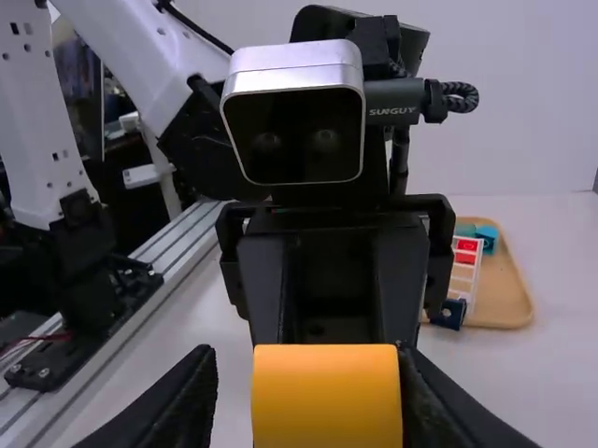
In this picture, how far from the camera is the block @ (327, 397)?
~7.5 cm.
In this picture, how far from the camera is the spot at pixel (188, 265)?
~59.9 cm.
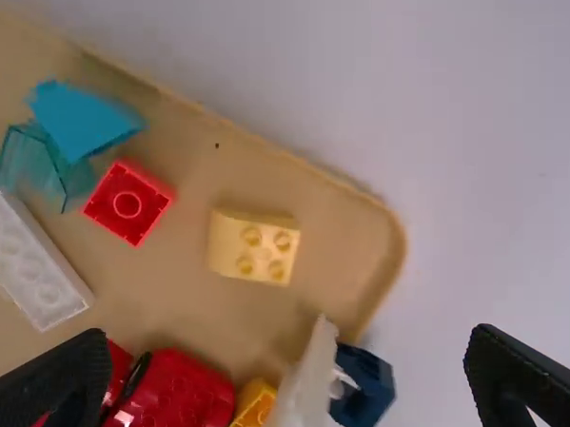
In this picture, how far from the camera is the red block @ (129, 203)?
~18.5 cm.
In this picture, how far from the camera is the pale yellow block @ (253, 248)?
~19.8 cm.
